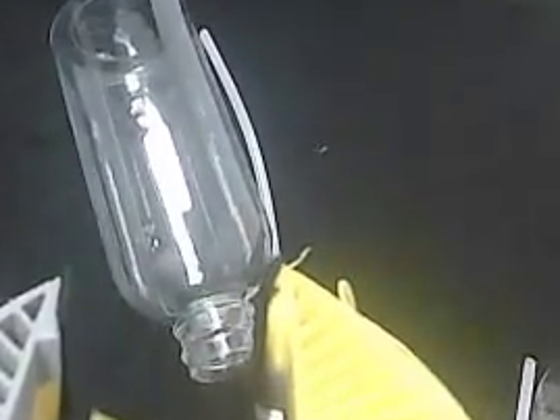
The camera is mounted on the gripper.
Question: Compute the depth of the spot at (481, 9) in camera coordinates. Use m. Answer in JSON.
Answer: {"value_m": 0.410}

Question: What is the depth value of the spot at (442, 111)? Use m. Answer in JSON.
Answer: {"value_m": 0.360}

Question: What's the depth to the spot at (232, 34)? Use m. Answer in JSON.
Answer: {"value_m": 0.366}

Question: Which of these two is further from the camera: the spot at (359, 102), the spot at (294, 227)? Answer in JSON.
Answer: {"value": "spot at (359, 102)"}

